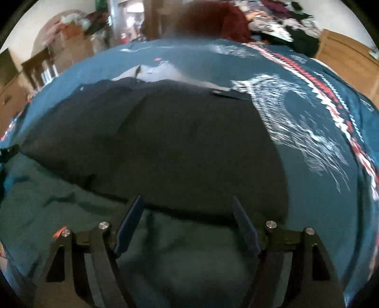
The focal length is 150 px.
what depth is the dark navy garment located at [165, 141] at
18.4 centimetres

is the camera less than 7 centimetres away from pixel [141, 158]
Answer yes or no.
no

How do pixel [134, 172] and pixel [176, 238] compare, which is closer to the camera?
pixel [176, 238]

How far apart, point to point, are the dark navy garment located at [165, 141] and pixel [134, 172]?
5.7 centimetres

